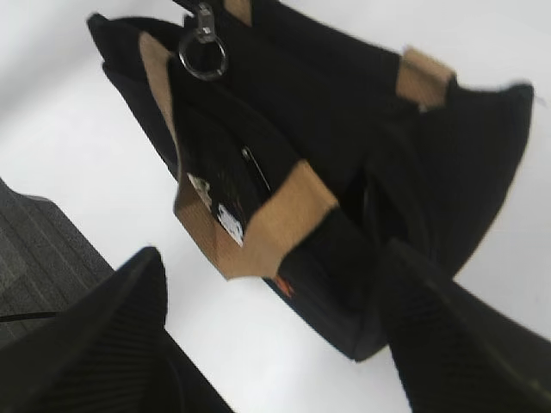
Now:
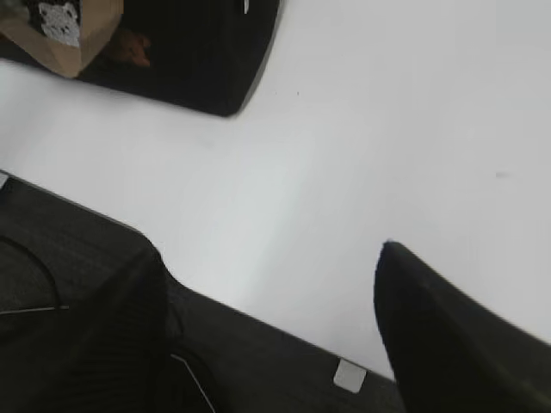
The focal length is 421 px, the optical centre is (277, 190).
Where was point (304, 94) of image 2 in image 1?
hidden
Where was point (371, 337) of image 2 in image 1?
out of view
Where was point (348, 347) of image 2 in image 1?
out of view
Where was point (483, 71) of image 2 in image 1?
out of view
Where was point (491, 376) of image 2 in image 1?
on the gripper
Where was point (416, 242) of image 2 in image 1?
out of view
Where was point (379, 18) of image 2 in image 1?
out of view
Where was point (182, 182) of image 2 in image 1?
[312, 390]
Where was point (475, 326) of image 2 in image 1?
on the gripper
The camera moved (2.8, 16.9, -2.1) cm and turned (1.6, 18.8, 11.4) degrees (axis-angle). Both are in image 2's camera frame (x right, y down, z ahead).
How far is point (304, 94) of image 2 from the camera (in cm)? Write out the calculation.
Same point in image 1: hidden, so can't triangulate
Depth ≈ 36.8 cm
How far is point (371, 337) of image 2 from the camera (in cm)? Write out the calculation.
Same point in image 1: out of view, so can't triangulate
Depth ≈ 30.0 cm
